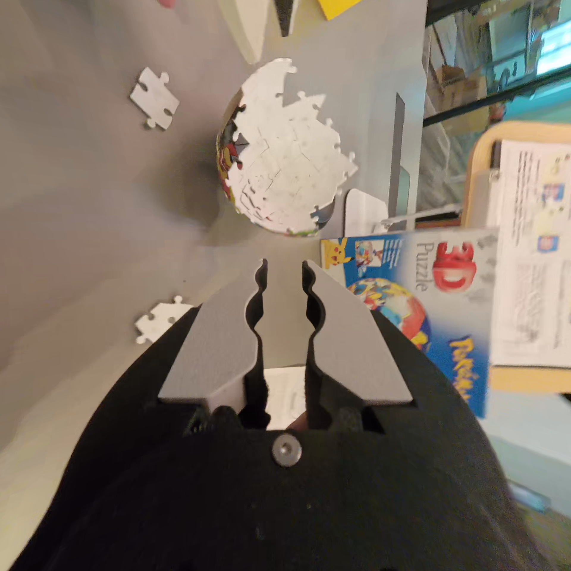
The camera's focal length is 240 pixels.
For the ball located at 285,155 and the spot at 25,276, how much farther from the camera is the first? About 0.044 m
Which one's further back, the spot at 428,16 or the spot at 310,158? The spot at 428,16
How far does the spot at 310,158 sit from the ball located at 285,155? About 0.022 m
